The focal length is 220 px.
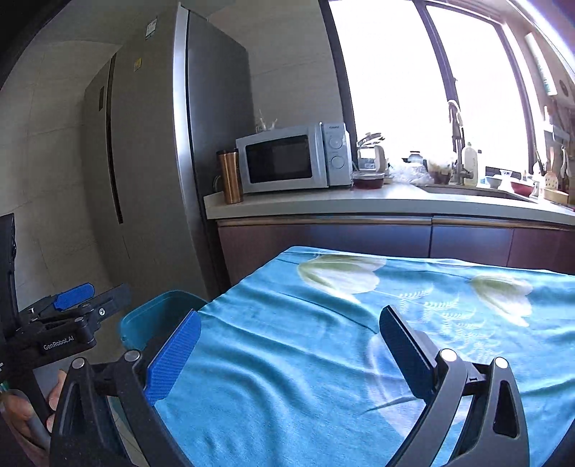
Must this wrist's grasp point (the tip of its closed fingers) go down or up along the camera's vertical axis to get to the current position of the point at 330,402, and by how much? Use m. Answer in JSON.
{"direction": "down", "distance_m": 0.099}

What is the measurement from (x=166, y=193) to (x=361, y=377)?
76.9 centimetres

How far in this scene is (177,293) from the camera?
479 mm

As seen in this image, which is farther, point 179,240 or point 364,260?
point 179,240

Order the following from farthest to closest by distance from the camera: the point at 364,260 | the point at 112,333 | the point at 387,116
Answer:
the point at 112,333, the point at 387,116, the point at 364,260

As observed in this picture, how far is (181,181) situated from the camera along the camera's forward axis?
0.641 meters

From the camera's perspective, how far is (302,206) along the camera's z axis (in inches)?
25.27

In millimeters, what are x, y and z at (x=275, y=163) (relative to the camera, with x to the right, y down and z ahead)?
(-53, -336, 819)

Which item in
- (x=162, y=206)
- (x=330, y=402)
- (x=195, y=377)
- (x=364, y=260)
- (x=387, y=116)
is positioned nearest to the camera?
(x=330, y=402)

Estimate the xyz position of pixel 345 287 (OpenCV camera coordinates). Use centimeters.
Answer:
(8.8, 5.9, 33.1)

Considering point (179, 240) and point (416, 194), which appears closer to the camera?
point (416, 194)

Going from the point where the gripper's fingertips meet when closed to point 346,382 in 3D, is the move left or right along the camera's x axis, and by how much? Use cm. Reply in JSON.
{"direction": "right", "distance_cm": 5.4}

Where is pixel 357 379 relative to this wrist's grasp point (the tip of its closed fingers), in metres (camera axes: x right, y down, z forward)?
(0.065, 0.088, 0.048)

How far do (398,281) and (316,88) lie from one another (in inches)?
43.45

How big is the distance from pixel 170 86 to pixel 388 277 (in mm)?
844

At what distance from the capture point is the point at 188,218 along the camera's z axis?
2.259ft

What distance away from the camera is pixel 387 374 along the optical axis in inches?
6.90

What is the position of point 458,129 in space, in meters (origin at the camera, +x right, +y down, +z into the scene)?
(0.694, -0.489, 0.604)

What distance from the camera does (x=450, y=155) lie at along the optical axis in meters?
0.778

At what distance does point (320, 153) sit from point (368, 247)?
1.191 feet

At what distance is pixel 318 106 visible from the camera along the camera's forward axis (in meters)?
0.984

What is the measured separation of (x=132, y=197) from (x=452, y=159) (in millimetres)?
1458

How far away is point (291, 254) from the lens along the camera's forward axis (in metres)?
0.471

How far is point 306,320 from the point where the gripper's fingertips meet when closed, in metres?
0.156

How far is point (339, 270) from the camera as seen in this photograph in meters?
0.385

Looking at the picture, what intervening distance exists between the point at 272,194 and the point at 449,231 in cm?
62.2

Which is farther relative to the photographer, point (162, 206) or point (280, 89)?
point (280, 89)
